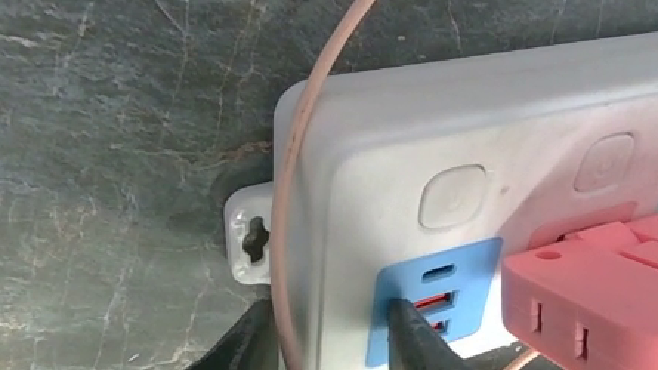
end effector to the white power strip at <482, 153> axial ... 15 millimeters.
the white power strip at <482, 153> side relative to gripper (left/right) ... Right.
